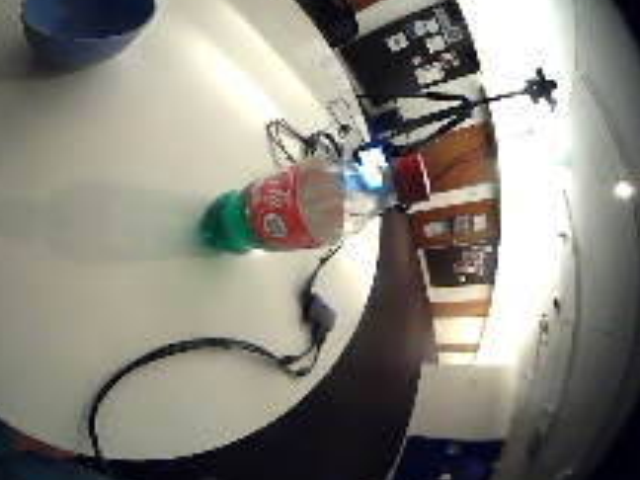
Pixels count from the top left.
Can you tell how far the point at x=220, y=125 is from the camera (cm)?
28.2
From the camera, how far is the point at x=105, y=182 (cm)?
14.4
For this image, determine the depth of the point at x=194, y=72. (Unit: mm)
238
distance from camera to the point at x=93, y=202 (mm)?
133
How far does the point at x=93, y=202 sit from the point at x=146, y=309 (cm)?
11.6
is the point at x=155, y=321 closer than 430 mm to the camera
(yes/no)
yes
